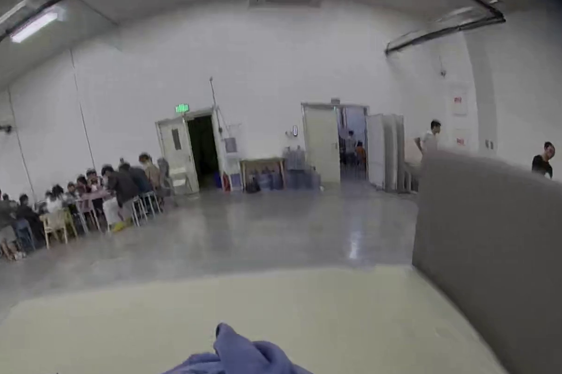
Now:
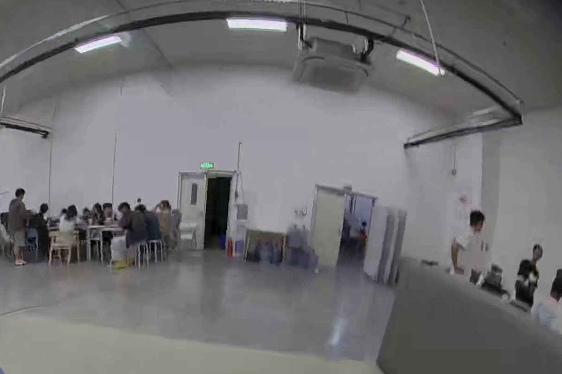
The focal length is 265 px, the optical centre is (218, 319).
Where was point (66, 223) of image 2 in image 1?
[54, 203]
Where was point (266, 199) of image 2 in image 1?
[253, 128]
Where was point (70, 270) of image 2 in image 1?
[70, 246]
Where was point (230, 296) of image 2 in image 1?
[237, 230]
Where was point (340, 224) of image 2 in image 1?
[335, 138]
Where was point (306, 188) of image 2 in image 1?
[292, 109]
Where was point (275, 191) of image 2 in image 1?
[260, 117]
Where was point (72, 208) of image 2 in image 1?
[56, 187]
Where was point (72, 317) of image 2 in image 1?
[80, 291]
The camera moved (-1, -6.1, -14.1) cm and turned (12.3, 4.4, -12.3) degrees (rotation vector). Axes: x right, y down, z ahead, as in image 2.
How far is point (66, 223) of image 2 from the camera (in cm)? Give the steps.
In image 1: (54, 203)
Lens distortion: too large to triangulate
Depth ~ 447.0 cm
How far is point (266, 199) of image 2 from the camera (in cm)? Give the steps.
In image 1: (253, 128)
Lens distortion: too large to triangulate
Depth ~ 635.6 cm
